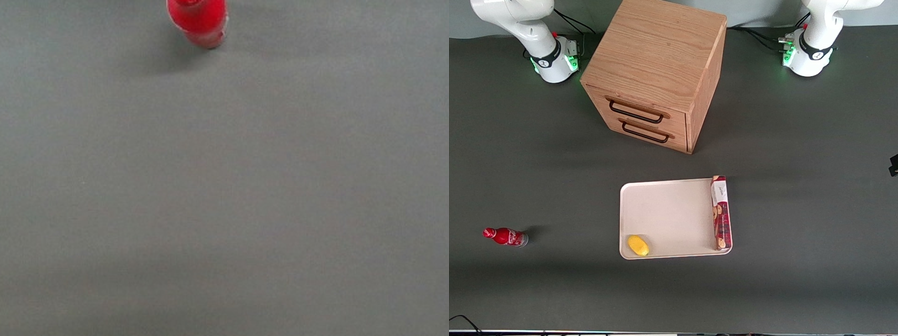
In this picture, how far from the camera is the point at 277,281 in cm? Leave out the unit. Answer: 58.2
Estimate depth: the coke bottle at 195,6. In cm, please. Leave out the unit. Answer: 39.1
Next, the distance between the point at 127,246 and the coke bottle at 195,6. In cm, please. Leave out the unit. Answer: 30.8
